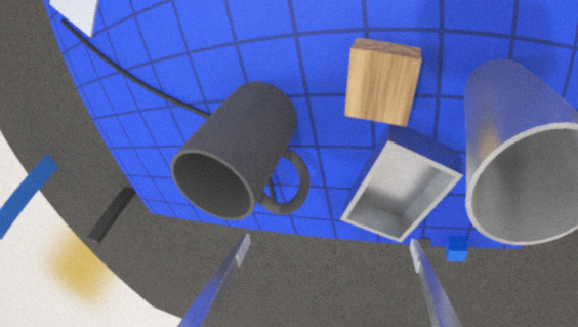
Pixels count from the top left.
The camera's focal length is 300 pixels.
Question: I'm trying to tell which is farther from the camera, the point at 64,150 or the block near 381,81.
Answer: the point at 64,150

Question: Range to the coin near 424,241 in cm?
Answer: 32.6 centimetres

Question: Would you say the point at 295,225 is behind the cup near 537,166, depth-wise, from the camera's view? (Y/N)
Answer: Y

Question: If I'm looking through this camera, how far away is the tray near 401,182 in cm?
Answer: 28.0 centimetres

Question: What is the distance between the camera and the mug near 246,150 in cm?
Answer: 20.6 centimetres

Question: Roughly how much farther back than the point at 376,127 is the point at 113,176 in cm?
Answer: 179.8 centimetres

